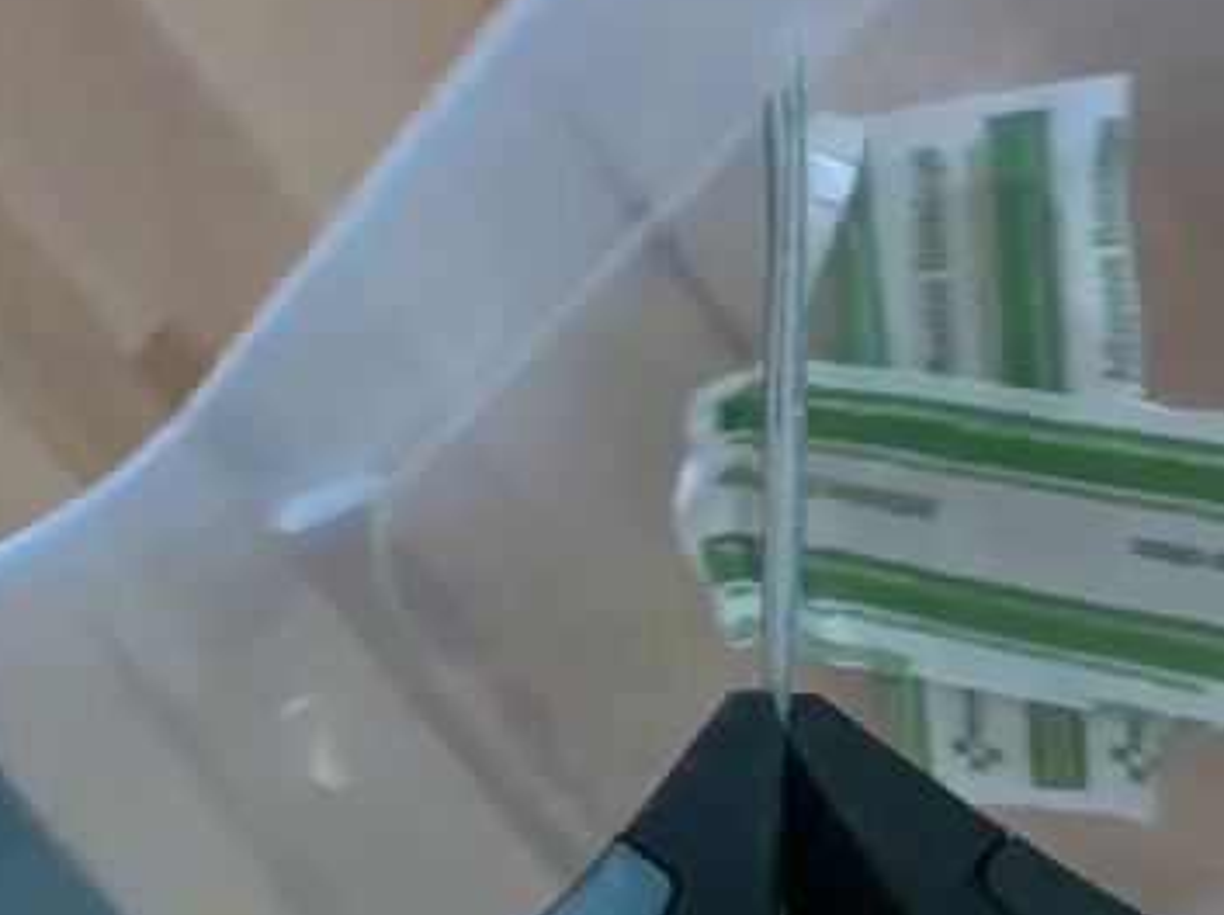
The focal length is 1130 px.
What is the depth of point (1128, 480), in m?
0.131
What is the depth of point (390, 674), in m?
0.187
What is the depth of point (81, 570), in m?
0.202
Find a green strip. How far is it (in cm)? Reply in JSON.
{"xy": [1031, 327], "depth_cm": 13.0}
